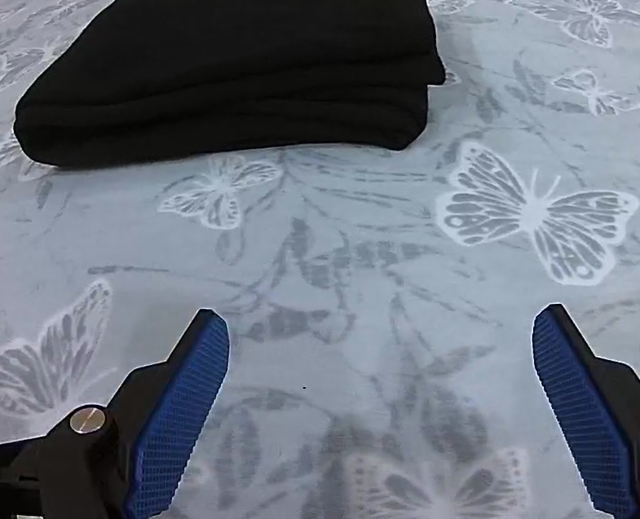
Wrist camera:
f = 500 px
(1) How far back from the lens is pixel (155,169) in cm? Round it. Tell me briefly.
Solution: Pixel (155,169) lies at roughly 31 centimeters from the camera.
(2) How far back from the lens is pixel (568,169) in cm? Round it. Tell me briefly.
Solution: Pixel (568,169) lies at roughly 27 centimeters from the camera.
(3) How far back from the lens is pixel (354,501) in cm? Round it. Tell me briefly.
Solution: Pixel (354,501) lies at roughly 17 centimeters from the camera.
